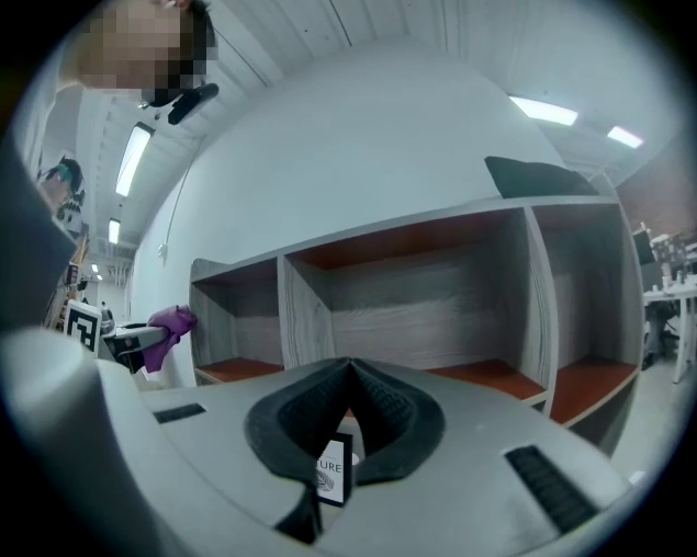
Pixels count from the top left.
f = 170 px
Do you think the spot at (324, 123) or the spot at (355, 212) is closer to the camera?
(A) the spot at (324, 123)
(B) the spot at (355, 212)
(B) the spot at (355, 212)
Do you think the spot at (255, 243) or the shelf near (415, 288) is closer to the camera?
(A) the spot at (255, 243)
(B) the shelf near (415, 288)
(B) the shelf near (415, 288)
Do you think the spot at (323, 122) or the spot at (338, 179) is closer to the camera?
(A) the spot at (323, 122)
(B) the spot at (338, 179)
(B) the spot at (338, 179)
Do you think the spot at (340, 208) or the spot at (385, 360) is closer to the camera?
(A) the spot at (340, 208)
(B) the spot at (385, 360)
(B) the spot at (385, 360)
